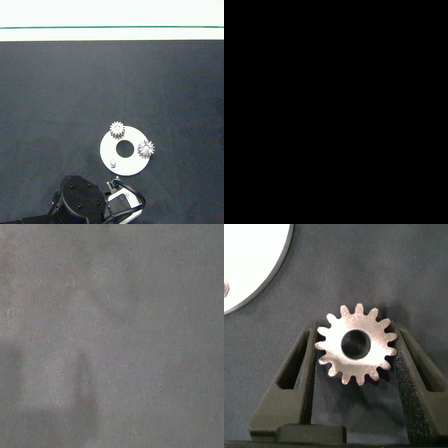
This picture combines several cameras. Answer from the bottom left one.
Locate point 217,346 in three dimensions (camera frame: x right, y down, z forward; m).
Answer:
(0.072, 0.008, 0.356)

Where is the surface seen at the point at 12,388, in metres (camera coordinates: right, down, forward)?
(-0.068, 0.036, 0.310)

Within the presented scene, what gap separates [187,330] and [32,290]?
0.11 meters

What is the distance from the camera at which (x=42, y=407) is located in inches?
12.46

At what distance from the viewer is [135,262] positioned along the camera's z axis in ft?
1.10

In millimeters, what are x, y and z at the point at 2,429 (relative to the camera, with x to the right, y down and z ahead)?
(-74, 64, 308)

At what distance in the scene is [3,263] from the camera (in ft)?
1.01

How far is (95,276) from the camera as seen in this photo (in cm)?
32.8

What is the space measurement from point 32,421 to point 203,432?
0.12 m

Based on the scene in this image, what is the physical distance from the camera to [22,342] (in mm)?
312

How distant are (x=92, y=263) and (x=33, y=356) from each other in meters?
0.08

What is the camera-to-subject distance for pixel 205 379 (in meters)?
0.35

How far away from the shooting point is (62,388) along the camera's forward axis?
32.1cm

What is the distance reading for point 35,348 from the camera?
0.32 metres

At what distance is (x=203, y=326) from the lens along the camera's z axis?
0.35m
